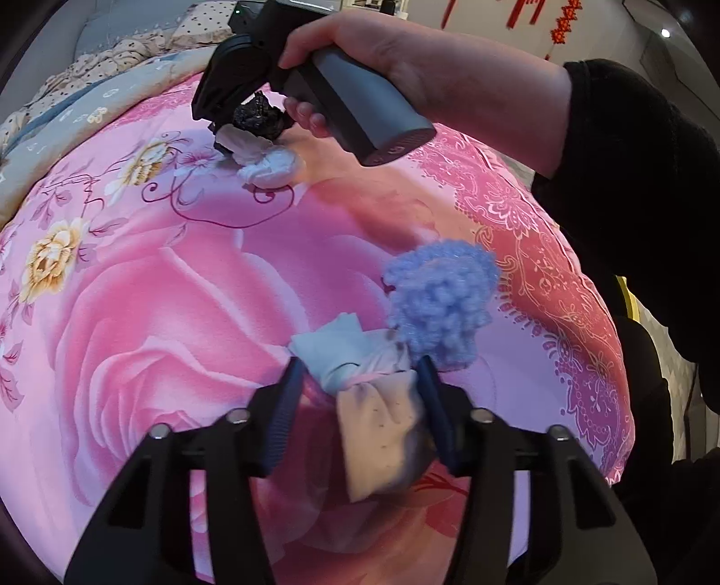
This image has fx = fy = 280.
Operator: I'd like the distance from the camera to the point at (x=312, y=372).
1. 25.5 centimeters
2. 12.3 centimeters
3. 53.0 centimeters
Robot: 2. 12.3 centimeters
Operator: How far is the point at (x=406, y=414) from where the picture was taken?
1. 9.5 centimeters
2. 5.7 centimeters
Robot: 1. 9.5 centimeters
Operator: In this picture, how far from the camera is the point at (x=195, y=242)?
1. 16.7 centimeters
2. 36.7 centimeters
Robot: 1. 16.7 centimeters
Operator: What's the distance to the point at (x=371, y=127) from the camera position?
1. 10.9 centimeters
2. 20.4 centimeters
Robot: 1. 10.9 centimeters
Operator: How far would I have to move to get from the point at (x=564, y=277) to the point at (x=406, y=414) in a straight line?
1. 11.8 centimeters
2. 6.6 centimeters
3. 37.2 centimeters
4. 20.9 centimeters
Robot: 4. 20.9 centimeters
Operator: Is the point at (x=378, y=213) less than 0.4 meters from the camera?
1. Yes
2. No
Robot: 1. Yes
